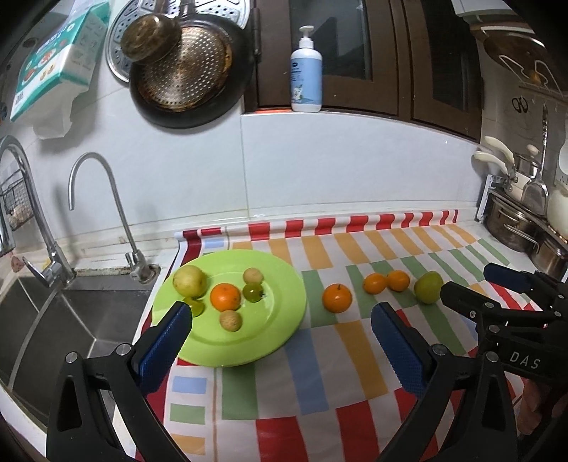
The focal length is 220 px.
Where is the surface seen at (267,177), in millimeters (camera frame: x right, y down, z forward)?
(-28, -121, 404)

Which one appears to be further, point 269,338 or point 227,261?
point 227,261

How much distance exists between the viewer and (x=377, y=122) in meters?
0.363

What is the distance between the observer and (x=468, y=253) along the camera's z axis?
37.0 centimetres

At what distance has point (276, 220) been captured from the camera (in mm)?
431

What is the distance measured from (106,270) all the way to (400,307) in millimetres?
582

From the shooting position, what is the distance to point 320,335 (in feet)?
0.819

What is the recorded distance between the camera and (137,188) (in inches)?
14.56

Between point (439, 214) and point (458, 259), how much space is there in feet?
0.537

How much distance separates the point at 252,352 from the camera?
216mm

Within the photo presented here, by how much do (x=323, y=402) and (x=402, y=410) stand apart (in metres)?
0.088

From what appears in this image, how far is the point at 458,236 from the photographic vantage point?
42.9 cm

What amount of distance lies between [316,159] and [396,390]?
15.51 inches

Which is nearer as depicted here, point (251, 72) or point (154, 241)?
point (251, 72)

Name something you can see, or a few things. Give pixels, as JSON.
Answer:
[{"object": "steel sink", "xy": [71, 312]}]

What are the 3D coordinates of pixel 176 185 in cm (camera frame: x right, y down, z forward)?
(-20.6, -11.0, 38.4)

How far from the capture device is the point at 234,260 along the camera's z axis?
1.204ft

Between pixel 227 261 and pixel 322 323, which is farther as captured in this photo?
pixel 227 261
